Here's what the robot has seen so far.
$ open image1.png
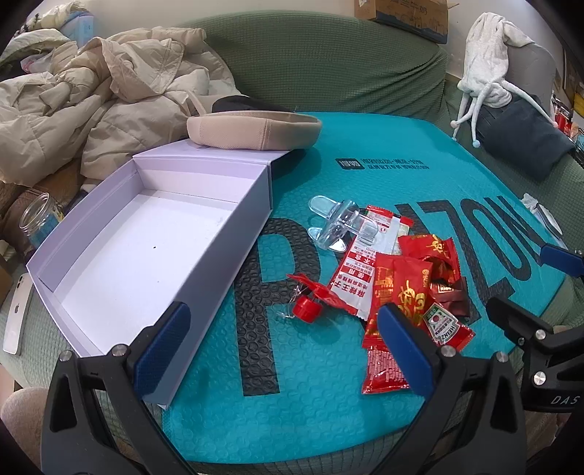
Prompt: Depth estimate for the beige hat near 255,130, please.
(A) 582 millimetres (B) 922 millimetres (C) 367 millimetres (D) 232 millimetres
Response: (D) 232 millimetres

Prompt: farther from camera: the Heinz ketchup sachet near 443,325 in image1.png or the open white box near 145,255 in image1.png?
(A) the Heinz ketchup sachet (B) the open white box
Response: (B) the open white box

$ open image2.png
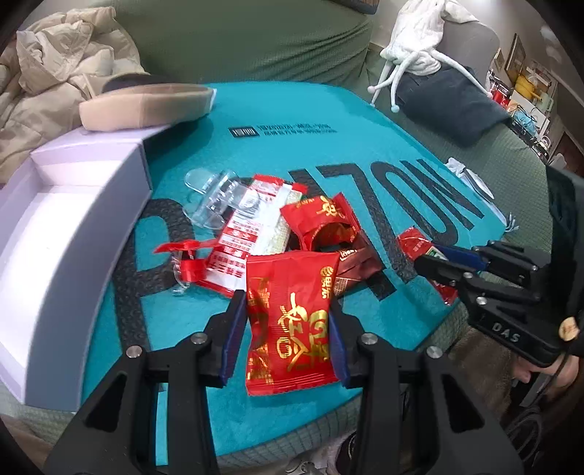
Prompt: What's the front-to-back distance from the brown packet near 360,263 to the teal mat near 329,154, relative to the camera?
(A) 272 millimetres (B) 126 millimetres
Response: (B) 126 millimetres

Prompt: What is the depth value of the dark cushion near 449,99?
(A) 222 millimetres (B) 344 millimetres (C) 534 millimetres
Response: (B) 344 millimetres

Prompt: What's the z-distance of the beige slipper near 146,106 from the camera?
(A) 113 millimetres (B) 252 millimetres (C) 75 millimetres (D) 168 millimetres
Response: (D) 168 millimetres

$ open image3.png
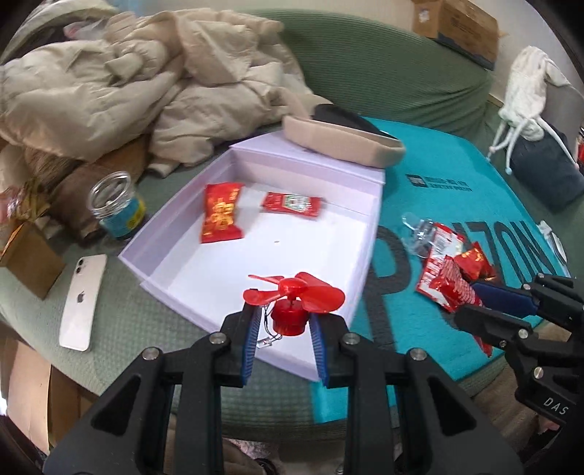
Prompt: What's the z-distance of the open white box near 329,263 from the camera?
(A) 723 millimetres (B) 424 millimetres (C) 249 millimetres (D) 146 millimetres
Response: (C) 249 millimetres

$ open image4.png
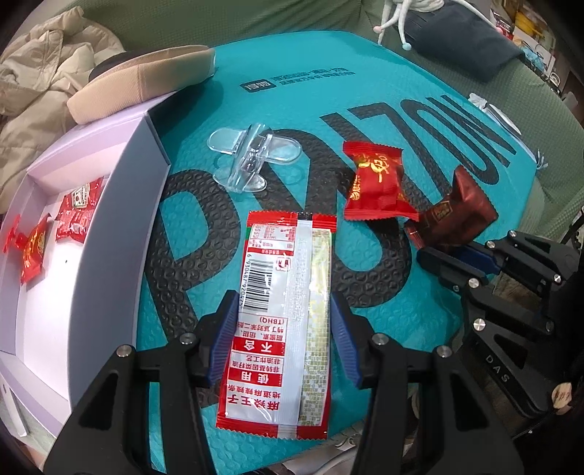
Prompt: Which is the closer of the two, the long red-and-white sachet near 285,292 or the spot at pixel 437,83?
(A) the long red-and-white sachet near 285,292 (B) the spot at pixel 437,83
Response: (A) the long red-and-white sachet near 285,292

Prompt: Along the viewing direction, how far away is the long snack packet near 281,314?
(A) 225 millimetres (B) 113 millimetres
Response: (B) 113 millimetres

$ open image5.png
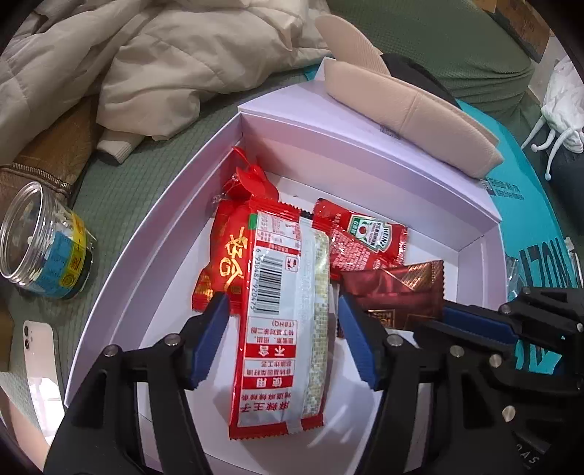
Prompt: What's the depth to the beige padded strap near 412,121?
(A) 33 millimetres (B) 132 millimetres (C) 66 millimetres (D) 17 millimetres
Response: (B) 132 millimetres

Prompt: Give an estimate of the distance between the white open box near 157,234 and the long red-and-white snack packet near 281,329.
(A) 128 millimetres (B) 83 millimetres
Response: (B) 83 millimetres

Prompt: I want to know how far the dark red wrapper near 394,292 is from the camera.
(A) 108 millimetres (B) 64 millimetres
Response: (A) 108 millimetres

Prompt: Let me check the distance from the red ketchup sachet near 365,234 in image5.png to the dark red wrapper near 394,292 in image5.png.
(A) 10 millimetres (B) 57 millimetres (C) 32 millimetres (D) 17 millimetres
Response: (B) 57 millimetres

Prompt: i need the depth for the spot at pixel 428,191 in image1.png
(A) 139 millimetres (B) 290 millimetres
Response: (B) 290 millimetres

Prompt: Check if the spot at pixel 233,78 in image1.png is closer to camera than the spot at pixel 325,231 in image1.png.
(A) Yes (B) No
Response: (B) No

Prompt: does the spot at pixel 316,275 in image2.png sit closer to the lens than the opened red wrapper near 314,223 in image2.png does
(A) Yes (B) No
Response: (A) Yes

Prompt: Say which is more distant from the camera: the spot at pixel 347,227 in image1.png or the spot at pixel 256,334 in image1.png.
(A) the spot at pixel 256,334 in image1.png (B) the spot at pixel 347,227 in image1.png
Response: (B) the spot at pixel 347,227 in image1.png

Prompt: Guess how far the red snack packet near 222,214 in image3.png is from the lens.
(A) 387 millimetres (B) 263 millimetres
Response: (B) 263 millimetres

